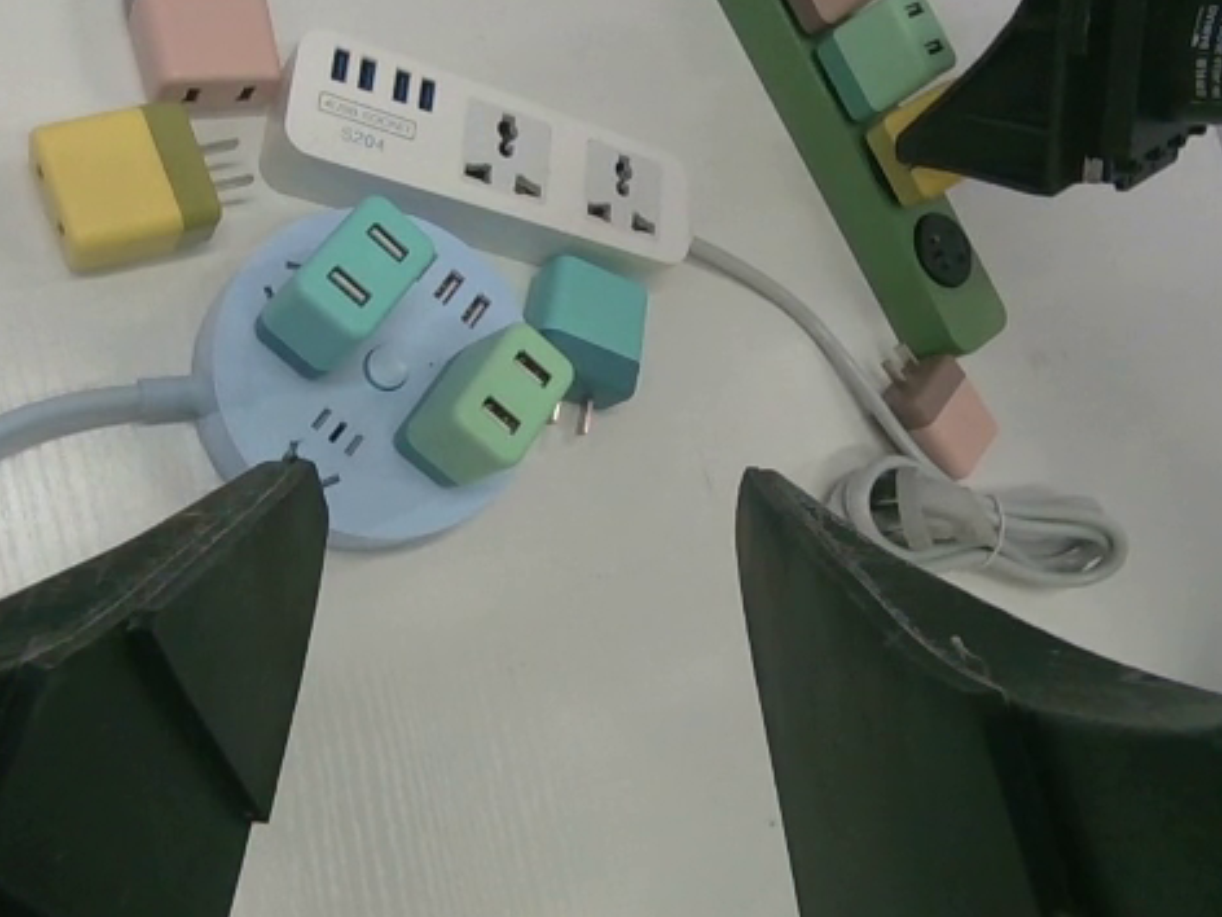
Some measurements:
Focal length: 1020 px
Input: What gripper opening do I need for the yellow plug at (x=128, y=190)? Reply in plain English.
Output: I'd say 4.6 centimeters.
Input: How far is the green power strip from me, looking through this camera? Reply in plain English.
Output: I'd say 45.5 centimeters.
